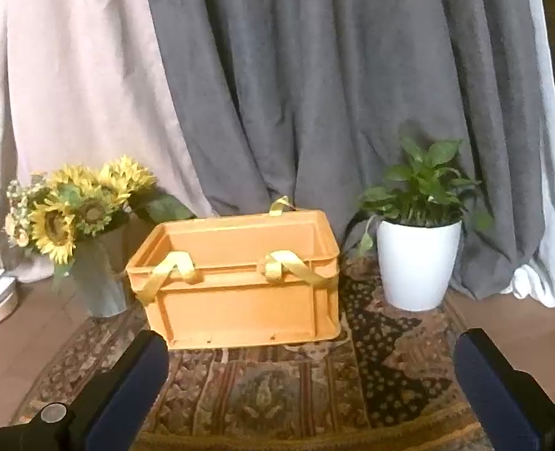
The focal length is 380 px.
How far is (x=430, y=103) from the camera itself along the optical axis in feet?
1.833

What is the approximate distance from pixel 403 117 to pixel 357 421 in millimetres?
476

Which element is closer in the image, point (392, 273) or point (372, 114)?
point (392, 273)

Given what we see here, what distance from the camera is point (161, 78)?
0.710 metres

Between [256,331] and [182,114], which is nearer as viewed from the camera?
[256,331]

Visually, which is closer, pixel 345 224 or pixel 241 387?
pixel 241 387

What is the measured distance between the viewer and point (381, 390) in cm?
43.1

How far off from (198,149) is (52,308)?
45.4 cm

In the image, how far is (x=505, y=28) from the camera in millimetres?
440

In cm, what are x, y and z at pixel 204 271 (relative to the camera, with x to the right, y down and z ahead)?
(-9.7, 6.1, 49.9)

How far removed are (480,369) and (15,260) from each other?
101.6cm

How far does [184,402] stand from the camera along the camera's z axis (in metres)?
0.442

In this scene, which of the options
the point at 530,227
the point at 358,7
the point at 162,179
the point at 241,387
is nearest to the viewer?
the point at 241,387

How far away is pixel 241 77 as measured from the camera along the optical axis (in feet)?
2.065

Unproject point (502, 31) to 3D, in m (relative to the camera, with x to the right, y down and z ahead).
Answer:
(0.333, -0.296, 0.445)

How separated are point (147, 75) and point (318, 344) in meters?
0.591

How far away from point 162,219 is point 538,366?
0.654 m

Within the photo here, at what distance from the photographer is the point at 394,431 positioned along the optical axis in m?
0.367

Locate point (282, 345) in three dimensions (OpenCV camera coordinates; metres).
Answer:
(0.006, 0.177, 0.542)

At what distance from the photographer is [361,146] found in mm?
726

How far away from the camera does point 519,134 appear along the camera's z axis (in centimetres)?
48.4

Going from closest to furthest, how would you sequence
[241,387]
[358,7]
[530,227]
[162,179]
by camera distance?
[241,387] → [530,227] → [358,7] → [162,179]

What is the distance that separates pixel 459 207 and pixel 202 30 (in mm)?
508
